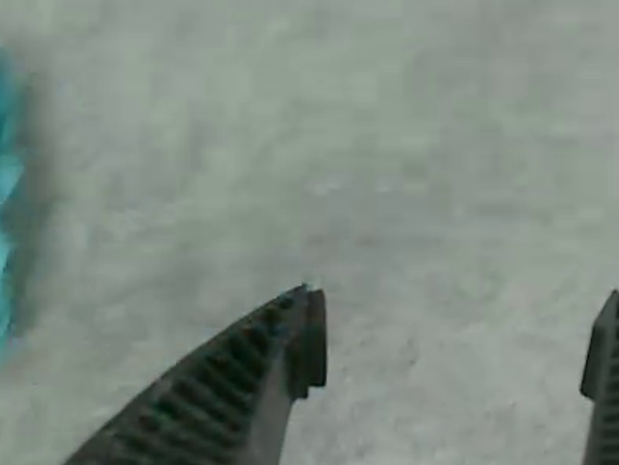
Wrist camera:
(1) Quick one: depth of pixel (288,179)? Answer in mm.
Solution: About 303 mm from the camera.
(2) Quick one: depth of pixel (93,374)? Answer in mm.
Solution: About 282 mm from the camera.
(3) Quick one: depth of pixel (43,450)? Answer in mm.
Solution: About 277 mm from the camera.
(4) Quick one: depth of pixel (362,327)? Answer in mm.
Solution: About 313 mm from the camera.
(5) Quick one: depth of pixel (264,118)? Answer in mm.
Solution: About 300 mm from the camera.
(6) Quick one: depth of pixel (209,57)? Answer in mm.
Solution: About 294 mm from the camera.
